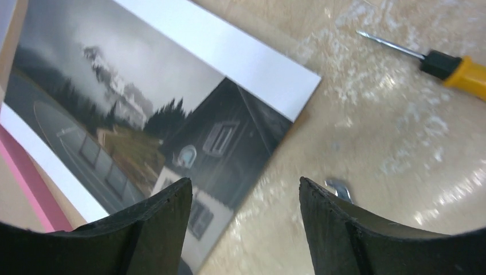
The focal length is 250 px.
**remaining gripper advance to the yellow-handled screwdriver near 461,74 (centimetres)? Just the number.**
3.7

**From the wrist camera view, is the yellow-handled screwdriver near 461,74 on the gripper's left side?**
No

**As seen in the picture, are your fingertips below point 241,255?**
No

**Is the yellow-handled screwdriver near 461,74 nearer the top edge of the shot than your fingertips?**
Yes

